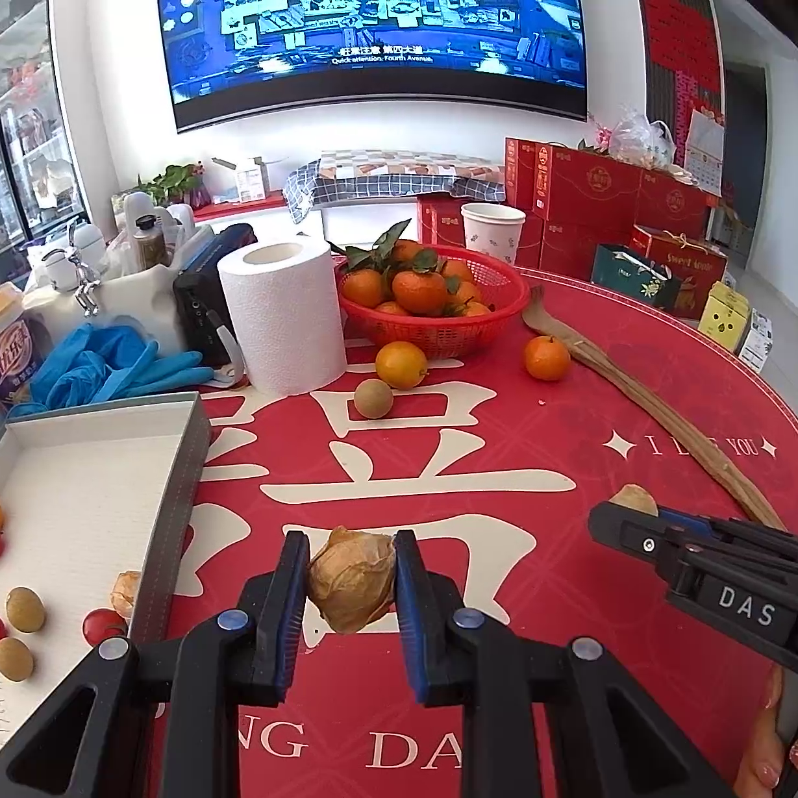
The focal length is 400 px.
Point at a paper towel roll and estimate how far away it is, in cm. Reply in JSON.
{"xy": [280, 288], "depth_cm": 23.4}
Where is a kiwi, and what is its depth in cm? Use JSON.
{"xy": [24, 608], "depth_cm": 15.3}
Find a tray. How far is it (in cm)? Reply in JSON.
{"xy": [92, 487], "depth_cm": 24.3}
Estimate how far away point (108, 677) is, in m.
0.06
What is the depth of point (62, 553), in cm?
20.5
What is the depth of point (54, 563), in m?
0.20
